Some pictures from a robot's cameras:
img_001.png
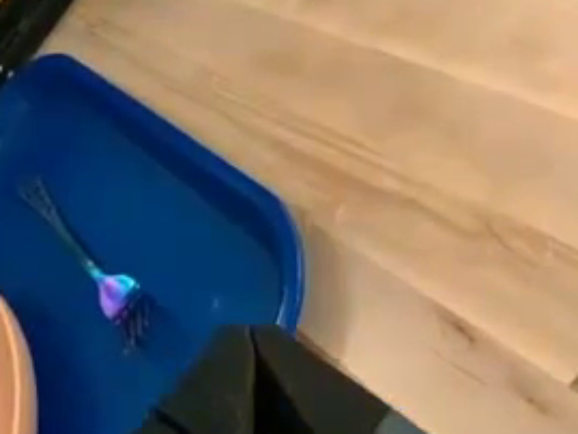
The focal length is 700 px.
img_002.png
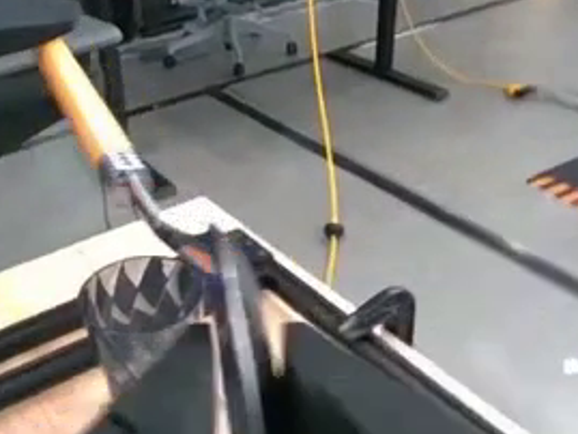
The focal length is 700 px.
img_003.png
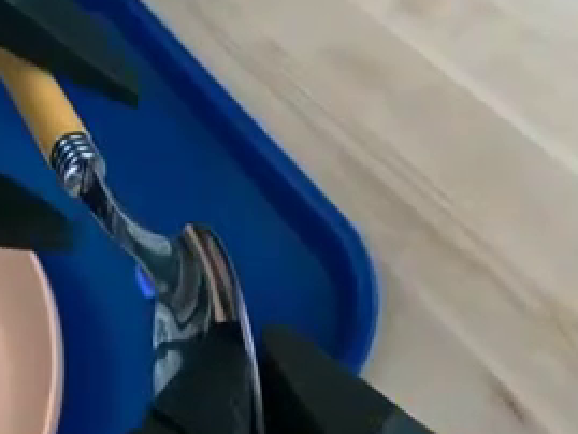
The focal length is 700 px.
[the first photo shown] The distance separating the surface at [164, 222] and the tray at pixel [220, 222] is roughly 4.0 cm.
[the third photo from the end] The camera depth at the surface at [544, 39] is 32.1 cm.
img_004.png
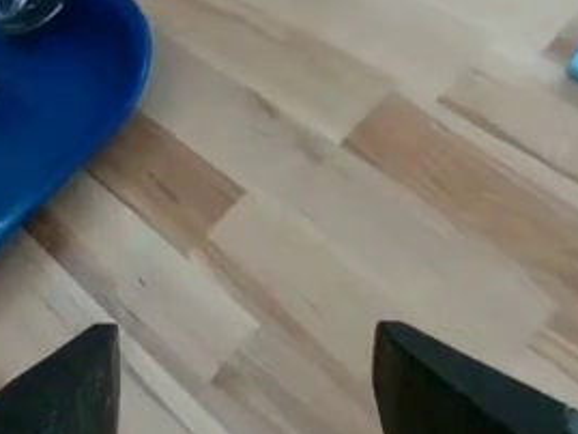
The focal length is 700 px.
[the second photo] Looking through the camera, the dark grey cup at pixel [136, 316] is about 49.3 cm away.
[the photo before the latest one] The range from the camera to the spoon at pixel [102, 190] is 14.2 cm.
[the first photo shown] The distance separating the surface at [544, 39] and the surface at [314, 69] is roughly 11.6 cm.
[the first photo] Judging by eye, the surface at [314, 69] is 38.5 cm from the camera.
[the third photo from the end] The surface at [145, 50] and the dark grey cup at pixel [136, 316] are 369.1 cm apart.
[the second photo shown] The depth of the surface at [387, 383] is 8.5 cm.
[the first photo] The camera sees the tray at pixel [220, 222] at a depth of 36.7 cm.
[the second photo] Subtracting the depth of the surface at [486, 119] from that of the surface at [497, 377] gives -137.2 cm.
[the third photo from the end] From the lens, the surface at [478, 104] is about 339.3 cm away.
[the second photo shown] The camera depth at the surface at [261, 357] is 10.4 cm.
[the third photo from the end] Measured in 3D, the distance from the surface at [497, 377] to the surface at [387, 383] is 190.9 cm.
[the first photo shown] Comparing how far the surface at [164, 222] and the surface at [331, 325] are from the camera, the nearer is the surface at [331, 325].
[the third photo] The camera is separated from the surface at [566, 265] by 33.1 cm.
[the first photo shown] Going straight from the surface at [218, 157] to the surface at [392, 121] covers 8.9 cm.
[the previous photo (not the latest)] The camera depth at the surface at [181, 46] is 41.3 cm.
